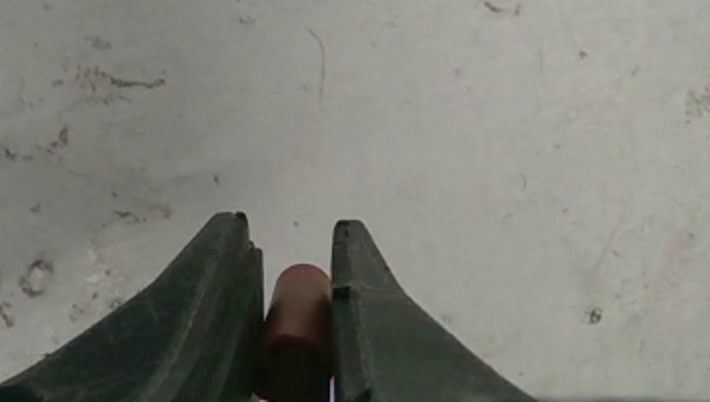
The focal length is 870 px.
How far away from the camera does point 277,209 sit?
0.220 meters

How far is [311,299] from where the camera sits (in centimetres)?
13.5

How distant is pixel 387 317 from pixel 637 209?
7.62 inches

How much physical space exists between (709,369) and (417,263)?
5.15 inches

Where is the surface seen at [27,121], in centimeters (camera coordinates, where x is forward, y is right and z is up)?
(18.8, -7.3, 1.8)

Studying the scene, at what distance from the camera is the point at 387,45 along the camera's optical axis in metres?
0.223

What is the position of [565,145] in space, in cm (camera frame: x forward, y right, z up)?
(25.7, 6.2, 1.7)

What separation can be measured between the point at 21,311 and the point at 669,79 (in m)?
0.198

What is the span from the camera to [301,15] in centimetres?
21.0

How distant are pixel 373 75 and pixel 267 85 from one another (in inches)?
1.15

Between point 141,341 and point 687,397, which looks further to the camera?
point 687,397

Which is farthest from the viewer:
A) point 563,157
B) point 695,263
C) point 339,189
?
point 695,263

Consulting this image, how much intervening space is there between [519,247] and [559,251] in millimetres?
15

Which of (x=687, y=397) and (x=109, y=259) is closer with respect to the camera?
(x=109, y=259)

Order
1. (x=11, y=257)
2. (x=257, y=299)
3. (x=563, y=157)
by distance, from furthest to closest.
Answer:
1. (x=563, y=157)
2. (x=11, y=257)
3. (x=257, y=299)

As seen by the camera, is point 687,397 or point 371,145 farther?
point 687,397

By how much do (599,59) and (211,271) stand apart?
17.4 cm

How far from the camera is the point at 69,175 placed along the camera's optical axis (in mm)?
195

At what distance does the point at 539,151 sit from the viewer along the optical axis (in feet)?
0.829

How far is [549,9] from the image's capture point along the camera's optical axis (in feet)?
0.794

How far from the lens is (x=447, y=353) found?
0.092m

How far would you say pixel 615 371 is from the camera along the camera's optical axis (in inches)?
11.35

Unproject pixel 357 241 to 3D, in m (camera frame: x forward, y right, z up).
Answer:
(0.137, 0.000, -0.006)
